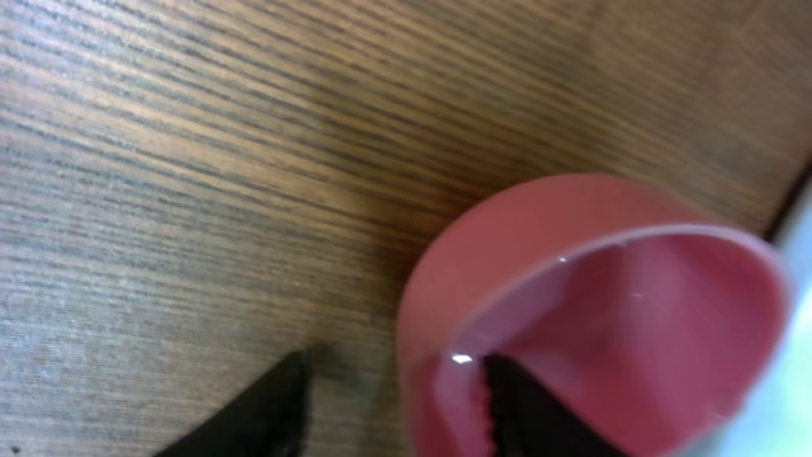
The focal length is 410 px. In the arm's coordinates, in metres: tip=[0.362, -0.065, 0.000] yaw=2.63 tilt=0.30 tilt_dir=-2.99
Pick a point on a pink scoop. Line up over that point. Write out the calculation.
Pink scoop: pixel (581, 278)
Where the gripper would land: (391, 347)
Offset right in the image ≈ 0.047 m
Offset up in the image ≈ 0.018 m
Image right, in the arm's axes = (cos(yaw), sin(yaw)) = (cos(2.63), sin(2.63)) = (-0.872, 0.490)
Image up, in the arm's axes = (-sin(yaw), cos(yaw)) = (-0.490, -0.872)
Move = offset right × image right + offset up × image up = 0.047 × (-0.872, 0.490) + 0.018 × (-0.490, -0.872) = (-0.050, 0.007) m
Target = tip + move = (0.362, -0.065) + (-0.050, 0.007) = (0.312, -0.058) m
Length of the move = √((-0.050)² + 0.007²) = 0.050 m
Lined up before moving (within 0.02 m)? 0.050 ≥ 0.02, so no
